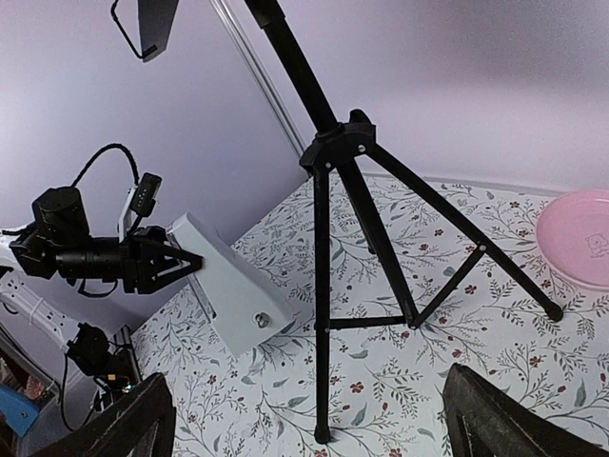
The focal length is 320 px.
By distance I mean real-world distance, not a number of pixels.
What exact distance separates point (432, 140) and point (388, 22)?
25.2 cm

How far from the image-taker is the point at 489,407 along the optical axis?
0.067 metres

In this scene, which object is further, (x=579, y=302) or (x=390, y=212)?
(x=390, y=212)

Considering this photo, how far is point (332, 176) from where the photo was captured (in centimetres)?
90.1

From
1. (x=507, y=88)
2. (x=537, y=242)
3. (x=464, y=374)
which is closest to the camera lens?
(x=464, y=374)

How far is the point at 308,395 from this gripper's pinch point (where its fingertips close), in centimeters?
34.2

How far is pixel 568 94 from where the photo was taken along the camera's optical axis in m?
0.342

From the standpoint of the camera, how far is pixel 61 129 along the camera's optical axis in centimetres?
60.5

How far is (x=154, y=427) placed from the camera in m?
0.080

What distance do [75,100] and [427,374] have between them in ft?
2.936

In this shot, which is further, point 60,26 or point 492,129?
point 60,26

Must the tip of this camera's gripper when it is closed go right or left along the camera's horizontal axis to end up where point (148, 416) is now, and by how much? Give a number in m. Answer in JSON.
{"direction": "left", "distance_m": 0.048}

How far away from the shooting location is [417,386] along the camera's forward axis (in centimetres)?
33.1

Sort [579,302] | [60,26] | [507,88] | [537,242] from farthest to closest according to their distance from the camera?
1. [60,26]
2. [507,88]
3. [537,242]
4. [579,302]

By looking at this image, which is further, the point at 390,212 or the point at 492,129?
the point at 390,212

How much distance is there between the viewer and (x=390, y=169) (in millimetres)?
263

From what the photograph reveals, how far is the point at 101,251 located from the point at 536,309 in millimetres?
550

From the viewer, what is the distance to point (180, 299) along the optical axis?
2.458ft

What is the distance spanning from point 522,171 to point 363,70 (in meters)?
0.382

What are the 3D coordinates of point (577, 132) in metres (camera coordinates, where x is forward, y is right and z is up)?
(0.365, 0.421, 0.146)

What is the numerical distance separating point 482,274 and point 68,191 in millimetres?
565

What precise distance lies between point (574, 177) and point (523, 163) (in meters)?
0.098

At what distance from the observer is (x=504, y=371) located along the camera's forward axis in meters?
0.288

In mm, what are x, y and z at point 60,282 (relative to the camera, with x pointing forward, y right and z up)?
(659, -629, -142)

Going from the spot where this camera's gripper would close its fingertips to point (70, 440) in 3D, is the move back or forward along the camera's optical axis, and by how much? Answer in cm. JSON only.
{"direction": "back", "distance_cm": 4.3}

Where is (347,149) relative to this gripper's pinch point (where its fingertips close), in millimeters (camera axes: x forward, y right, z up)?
(163, 33, 115)

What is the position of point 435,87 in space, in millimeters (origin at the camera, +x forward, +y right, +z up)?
(527, 238, 257)
